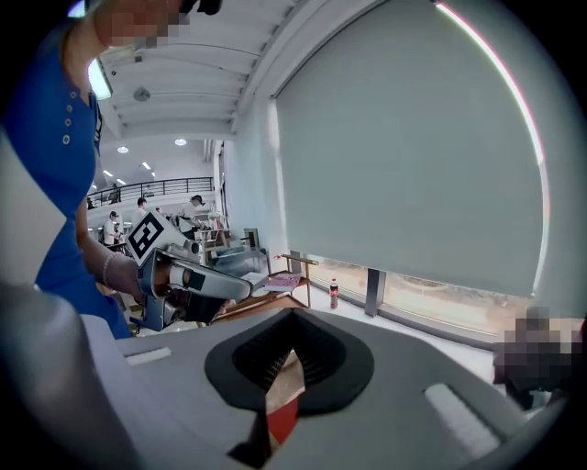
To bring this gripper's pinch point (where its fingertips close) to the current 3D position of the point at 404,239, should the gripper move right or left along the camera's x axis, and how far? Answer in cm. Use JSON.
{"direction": "right", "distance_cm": 54.4}

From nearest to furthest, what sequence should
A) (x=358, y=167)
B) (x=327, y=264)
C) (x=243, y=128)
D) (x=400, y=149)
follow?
(x=400, y=149), (x=358, y=167), (x=327, y=264), (x=243, y=128)

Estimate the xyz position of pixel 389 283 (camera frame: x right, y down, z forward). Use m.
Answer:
(0.647, 0.298, 0.806)

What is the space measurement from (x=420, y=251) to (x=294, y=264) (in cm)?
121.5

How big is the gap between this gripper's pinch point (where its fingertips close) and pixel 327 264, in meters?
1.227

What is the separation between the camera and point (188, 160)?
157.35 inches

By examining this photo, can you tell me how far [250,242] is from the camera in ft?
4.978

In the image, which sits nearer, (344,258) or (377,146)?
(377,146)

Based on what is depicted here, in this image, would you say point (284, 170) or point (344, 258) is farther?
point (284, 170)

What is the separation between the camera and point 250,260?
1290 millimetres

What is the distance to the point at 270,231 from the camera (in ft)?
4.633

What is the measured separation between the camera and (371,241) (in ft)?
2.365

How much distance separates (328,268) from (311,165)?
0.909 m

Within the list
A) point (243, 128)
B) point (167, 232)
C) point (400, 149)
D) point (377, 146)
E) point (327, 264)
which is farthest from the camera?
point (243, 128)

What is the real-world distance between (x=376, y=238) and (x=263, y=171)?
3.928ft

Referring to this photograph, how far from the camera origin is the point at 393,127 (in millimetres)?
482

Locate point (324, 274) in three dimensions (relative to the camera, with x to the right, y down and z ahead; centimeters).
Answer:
(30.3, 34.5, 132.9)

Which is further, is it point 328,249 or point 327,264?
point 327,264

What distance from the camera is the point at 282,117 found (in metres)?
1.170

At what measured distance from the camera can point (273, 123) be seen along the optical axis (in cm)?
129.5

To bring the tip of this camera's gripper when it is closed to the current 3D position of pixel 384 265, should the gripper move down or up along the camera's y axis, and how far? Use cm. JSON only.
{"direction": "down", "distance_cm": 9.1}

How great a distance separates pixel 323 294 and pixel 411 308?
70.4 cm

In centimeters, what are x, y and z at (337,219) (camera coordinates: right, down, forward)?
(29.6, -12.7, 89.2)

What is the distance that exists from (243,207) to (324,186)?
1.351 metres

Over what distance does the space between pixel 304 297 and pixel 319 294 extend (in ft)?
0.491

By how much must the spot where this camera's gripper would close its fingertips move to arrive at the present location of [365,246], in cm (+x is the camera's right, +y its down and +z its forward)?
(42.5, -1.0, 64.6)

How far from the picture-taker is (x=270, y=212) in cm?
139.4
